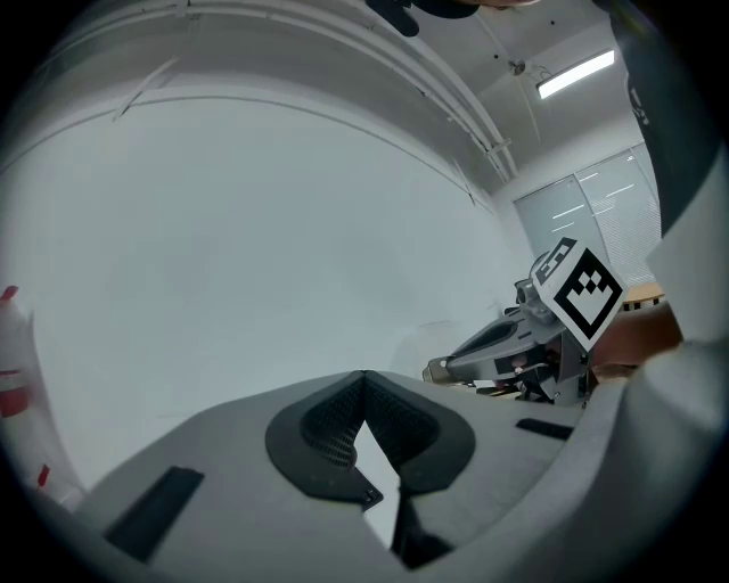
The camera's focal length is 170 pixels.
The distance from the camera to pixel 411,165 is 92.6 cm.
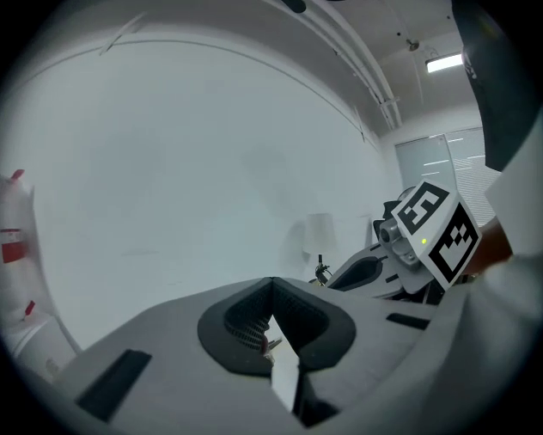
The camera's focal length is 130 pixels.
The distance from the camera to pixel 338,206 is 84.6 cm.
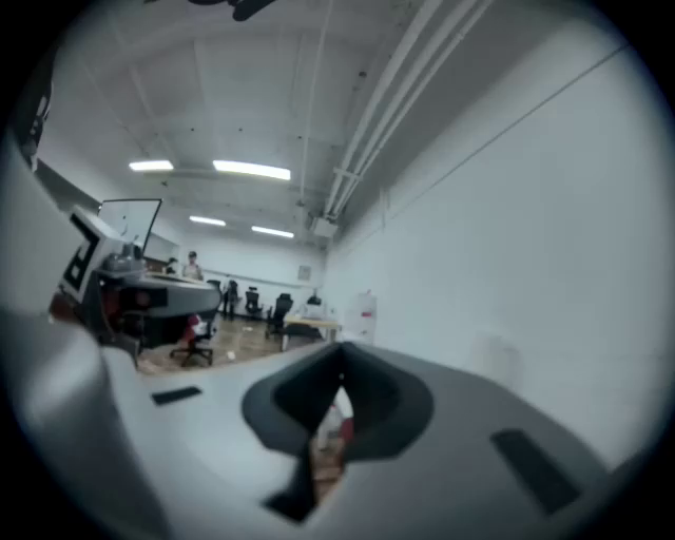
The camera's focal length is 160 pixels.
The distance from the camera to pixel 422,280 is 108.8 cm.
